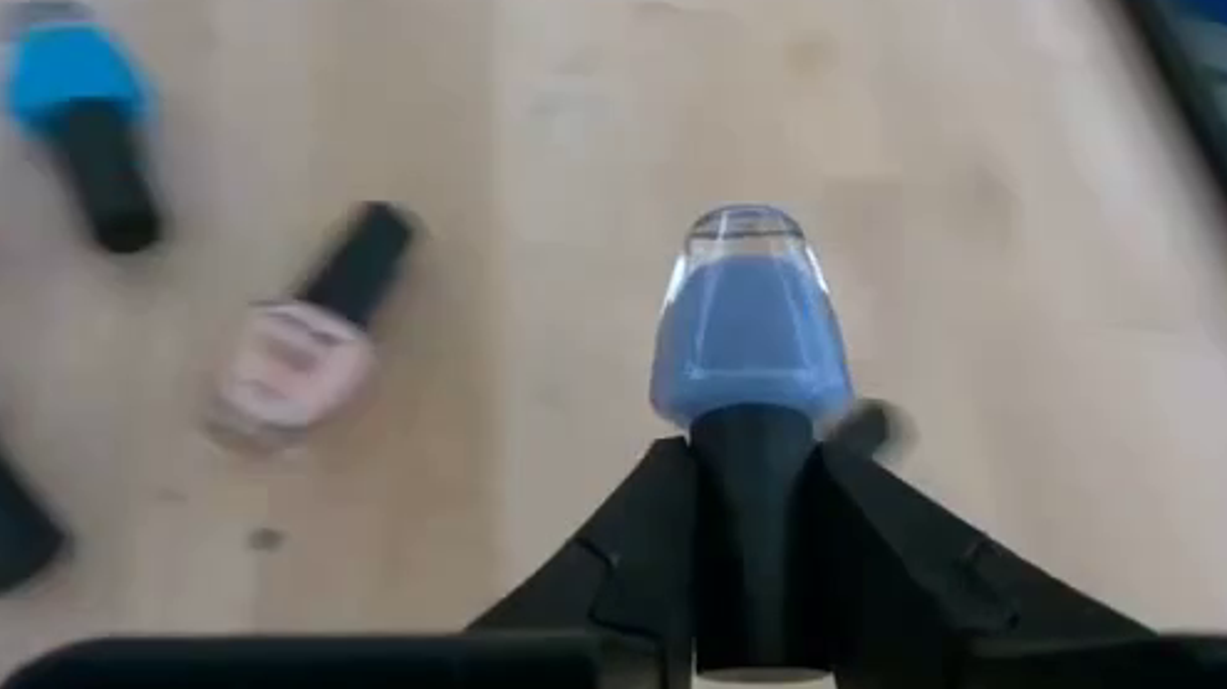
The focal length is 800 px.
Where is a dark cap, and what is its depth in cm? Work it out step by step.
Location: (348, 288)
Opposite edges: (335, 245), (390, 284)
Apparent size = √((390 - 335)² + (284 - 245)²) = 67 px
Real size ≈ 1.4 cm
Distance from the camera = focal length × real size / apparent size = 800 × 1.4 / 67 = 16.7 cm
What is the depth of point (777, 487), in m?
0.094
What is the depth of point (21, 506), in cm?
13.3
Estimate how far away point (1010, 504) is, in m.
0.220
